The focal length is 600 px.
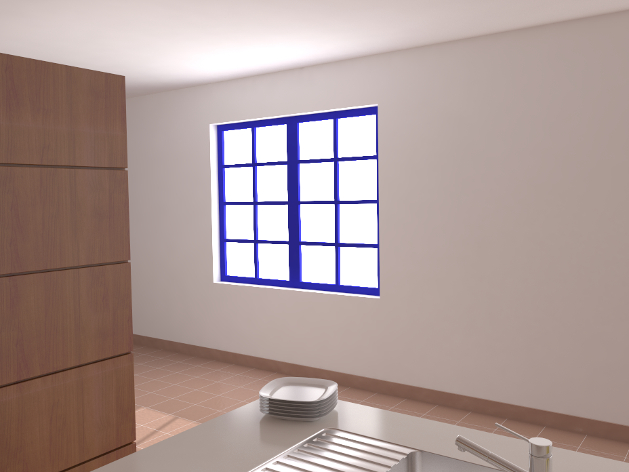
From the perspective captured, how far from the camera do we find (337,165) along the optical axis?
4741 millimetres

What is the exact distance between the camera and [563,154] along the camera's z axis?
3685 millimetres

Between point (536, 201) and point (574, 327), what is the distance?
2.64 feet

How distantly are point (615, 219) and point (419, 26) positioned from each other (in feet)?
5.36

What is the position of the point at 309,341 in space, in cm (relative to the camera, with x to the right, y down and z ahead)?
(-4, 85, 487)

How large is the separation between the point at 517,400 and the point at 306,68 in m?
2.87

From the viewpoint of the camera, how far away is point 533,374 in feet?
12.7

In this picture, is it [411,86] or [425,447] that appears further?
[411,86]

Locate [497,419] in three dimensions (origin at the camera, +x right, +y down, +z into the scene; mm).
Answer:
(1190, 1195, 3965)

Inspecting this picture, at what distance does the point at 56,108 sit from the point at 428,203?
2633 mm

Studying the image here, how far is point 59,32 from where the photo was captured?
361 centimetres

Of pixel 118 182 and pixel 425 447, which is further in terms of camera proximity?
pixel 118 182

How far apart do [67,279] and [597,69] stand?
10.2 feet

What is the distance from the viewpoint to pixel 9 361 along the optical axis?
2.18m

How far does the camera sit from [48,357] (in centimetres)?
230

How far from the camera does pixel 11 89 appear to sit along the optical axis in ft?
7.07

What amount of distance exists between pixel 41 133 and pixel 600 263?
310cm

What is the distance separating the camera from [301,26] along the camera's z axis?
11.8 feet

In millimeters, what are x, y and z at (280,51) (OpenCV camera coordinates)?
(-241, -1299, 4203)

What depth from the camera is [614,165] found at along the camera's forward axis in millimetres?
3532

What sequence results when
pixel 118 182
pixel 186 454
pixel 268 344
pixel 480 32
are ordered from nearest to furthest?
pixel 186 454 < pixel 118 182 < pixel 480 32 < pixel 268 344

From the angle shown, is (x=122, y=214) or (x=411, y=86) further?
(x=411, y=86)

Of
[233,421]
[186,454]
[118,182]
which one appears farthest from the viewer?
[118,182]
